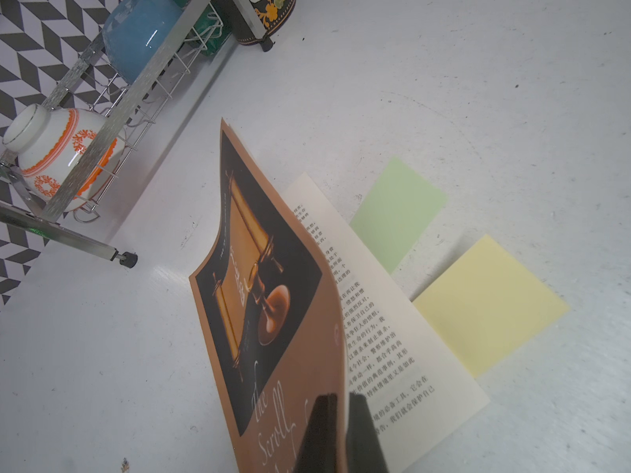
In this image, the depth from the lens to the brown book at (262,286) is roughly 14.8 centimetres.
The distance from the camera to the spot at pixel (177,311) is 25.4 centimetres.
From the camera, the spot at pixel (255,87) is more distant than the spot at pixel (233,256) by 13.3 centimetres.
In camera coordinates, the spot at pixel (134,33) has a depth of 30.7 centimetres.
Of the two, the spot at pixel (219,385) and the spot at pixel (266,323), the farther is the spot at pixel (219,385).
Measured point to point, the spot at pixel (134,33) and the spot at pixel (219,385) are 36.9 centimetres apart.
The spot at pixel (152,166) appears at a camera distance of 35.8 centimetres.
